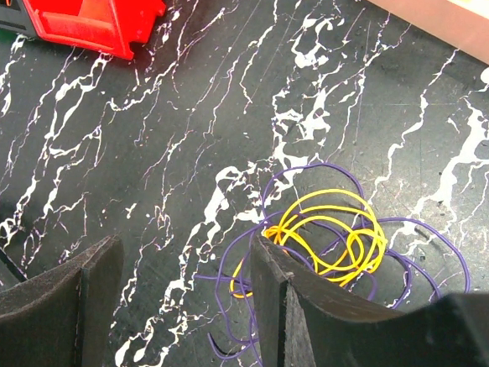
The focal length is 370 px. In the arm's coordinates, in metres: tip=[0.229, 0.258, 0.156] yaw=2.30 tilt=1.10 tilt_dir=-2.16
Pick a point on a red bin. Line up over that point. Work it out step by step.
Red bin: pixel (96, 23)
Where the gripper would land: (273, 251)
Gap right in the picture: about -0.135 m
Gap up in the picture: about 0.200 m
Picture right, in the arm's axes = (cos(yaw), sin(yaw)) = (cos(2.30), sin(2.30)) = (-0.666, 0.746)
Picture up, in the arm's axes = (-sin(yaw), cos(yaw)) = (-0.746, -0.666)
Move = gap right * picture right + gap up * picture up = -0.135 * (-0.666, 0.746) + 0.200 * (-0.746, -0.666) = (-0.059, -0.234) m
Goal = tip + move = (0.229, 0.258) + (-0.059, -0.234) = (0.170, 0.024) m
Length of the move = sqrt((-0.059)^2 + (-0.234)^2) = 0.241 m
Lined up before moving (within 0.02 m)? 0.241 >= 0.02, so no
